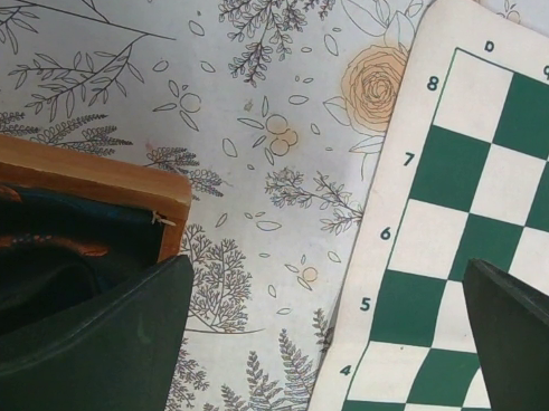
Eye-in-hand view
[INFO] point (149, 311)/point (271, 332) farther from lens: point (271, 332)
[INFO] point (77, 206) depth from viewpoint: 14.2 centimetres
[INFO] range to point (230, 319): 22.6 centimetres
[INFO] depth of point (19, 27): 18.6 centimetres
[INFO] more distant: point (43, 257) or point (216, 324): point (216, 324)
[INFO] distance between point (149, 311) and point (230, 319): 11.1 centimetres
